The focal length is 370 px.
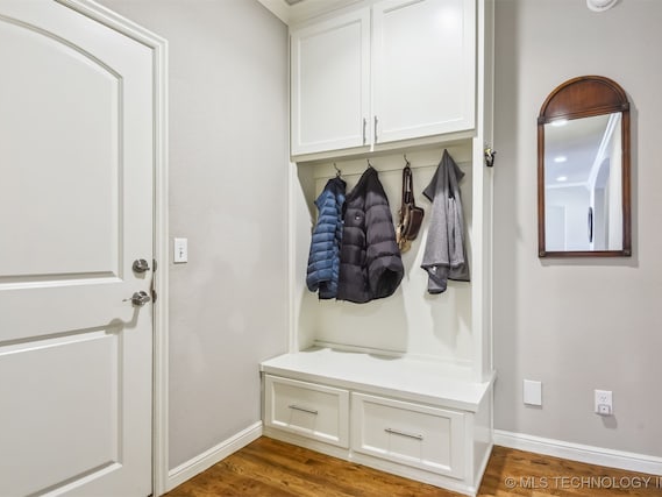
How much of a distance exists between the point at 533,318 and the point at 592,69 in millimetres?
1330

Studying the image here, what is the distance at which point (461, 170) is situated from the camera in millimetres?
2091

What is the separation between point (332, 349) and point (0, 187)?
188 cm

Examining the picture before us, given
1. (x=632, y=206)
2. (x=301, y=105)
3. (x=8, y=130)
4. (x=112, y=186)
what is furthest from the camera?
(x=301, y=105)

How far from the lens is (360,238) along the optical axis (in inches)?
87.5

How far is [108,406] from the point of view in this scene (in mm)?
1502

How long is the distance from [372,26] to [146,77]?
4.07ft

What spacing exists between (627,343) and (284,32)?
2620mm

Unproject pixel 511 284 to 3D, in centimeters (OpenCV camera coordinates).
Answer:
(101, 20, 205)

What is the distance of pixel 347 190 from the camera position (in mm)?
2449

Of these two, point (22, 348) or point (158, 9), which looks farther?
point (158, 9)

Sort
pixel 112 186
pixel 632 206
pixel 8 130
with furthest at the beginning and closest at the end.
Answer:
1. pixel 632 206
2. pixel 112 186
3. pixel 8 130

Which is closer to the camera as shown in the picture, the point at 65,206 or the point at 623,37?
the point at 65,206

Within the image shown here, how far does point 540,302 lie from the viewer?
1.98 meters

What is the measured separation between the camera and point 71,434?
140cm

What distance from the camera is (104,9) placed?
1.46 metres

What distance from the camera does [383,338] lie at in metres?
2.37

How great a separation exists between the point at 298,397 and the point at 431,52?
78.3 inches

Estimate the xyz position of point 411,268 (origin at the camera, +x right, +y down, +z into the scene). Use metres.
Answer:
(0.50, 0.12, 2.28)

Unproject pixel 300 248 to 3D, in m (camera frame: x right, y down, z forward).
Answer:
(-0.19, 0.00, 2.45)

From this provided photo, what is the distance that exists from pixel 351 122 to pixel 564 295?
150 centimetres

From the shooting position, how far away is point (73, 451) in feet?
4.60

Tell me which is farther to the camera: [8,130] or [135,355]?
[135,355]
